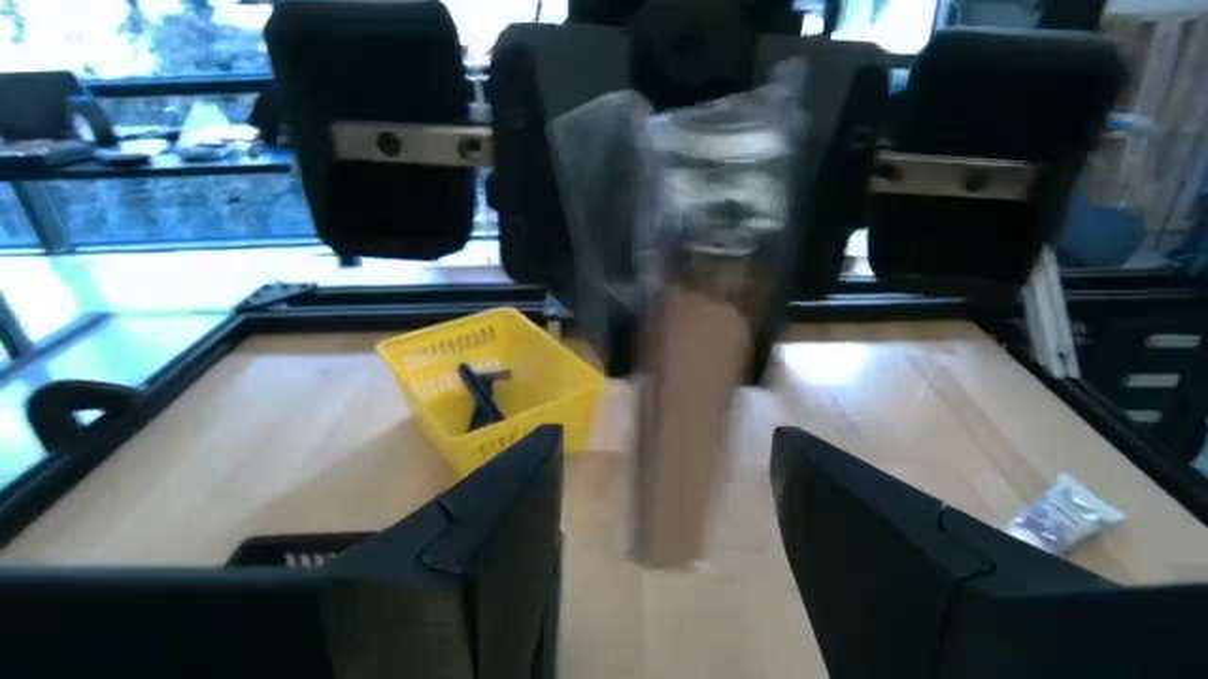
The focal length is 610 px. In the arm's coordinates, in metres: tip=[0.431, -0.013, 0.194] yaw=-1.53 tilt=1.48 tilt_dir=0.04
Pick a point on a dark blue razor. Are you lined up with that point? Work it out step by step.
Dark blue razor: pixel (480, 393)
Where the gripper would land if lowered straight down: below the picture
Offset right in the picture ~ -0.113 m
Offset up in the picture ~ 0.314 m
Picture right, in the arm's axes = (cos(yaw), sin(yaw)) = (cos(-1.53), sin(-1.53)) = (0.041, -0.999)
Picture up, in the arm's axes = (-sin(yaw), cos(yaw)) = (0.999, 0.041)
Move = offset right * picture right + offset up * picture up = -0.113 * (0.041, -0.999) + 0.314 * (0.999, 0.041) = (0.309, 0.126) m
Target = tip + move = (0.431, -0.013) + (0.309, 0.126) = (0.740, 0.113) m
Distance to move = sqrt(0.309**2 + 0.126**2) = 0.334 m
Lined up (within 0.02 m)? 0.334 >= 0.02, so no
